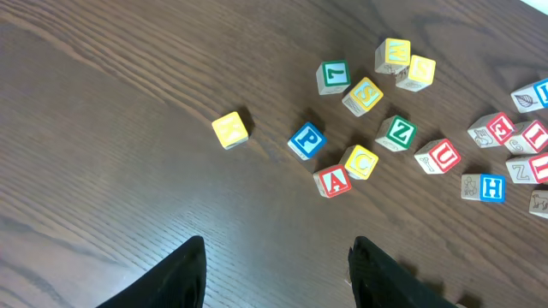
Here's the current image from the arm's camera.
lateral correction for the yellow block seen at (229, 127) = left
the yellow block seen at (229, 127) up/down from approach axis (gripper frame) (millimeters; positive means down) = 35
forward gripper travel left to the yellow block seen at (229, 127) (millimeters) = 212
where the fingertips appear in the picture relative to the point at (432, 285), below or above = above
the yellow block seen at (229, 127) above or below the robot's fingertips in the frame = above
